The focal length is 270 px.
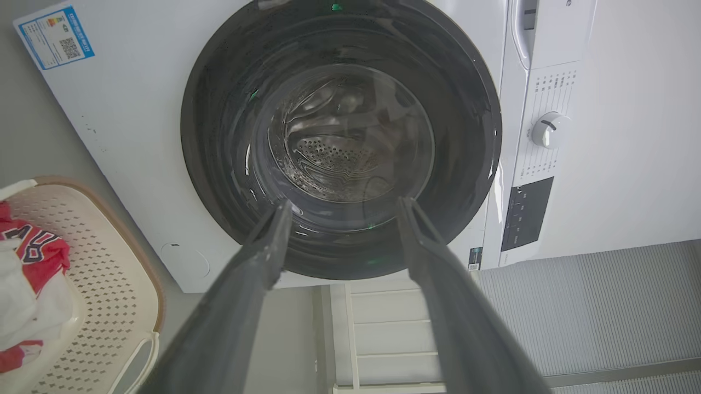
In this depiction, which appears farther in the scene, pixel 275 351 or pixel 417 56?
pixel 275 351

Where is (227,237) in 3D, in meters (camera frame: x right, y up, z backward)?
(-0.253, -0.098, -0.561)

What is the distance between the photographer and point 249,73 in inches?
14.91

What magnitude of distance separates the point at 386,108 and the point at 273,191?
257 mm

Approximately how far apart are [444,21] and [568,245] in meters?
0.610

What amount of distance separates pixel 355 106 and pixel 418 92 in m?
0.110

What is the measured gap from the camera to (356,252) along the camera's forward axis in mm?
533

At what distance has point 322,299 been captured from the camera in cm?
194.3

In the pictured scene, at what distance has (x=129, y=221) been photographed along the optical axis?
0.557m

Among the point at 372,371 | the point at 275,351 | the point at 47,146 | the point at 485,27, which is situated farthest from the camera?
the point at 372,371

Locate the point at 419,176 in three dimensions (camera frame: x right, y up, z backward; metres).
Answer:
(0.126, 0.025, -0.481)

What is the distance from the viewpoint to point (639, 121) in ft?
1.502

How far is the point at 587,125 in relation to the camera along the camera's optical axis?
0.463 metres

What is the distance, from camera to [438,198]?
471mm

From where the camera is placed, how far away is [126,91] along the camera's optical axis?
0.416 m

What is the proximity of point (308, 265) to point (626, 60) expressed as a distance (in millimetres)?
648

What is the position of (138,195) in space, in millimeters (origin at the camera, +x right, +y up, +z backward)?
(-410, -10, -519)

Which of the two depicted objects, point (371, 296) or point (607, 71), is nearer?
point (607, 71)

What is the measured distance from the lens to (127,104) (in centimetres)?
42.7

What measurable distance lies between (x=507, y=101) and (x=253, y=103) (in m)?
0.390

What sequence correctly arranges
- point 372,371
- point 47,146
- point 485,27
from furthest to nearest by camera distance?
point 372,371, point 47,146, point 485,27

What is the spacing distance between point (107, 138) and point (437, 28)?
561 millimetres

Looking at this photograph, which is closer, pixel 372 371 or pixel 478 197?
pixel 478 197
